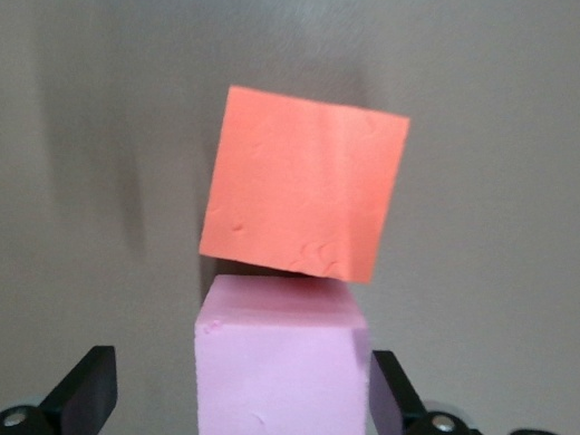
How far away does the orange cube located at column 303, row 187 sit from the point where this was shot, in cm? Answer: 15 cm
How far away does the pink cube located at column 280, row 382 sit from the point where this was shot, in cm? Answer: 16 cm
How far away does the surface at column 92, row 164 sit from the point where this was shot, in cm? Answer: 20 cm
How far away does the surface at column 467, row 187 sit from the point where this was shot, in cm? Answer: 21 cm
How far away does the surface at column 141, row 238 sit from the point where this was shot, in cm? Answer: 21 cm
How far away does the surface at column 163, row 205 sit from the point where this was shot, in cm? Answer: 21 cm
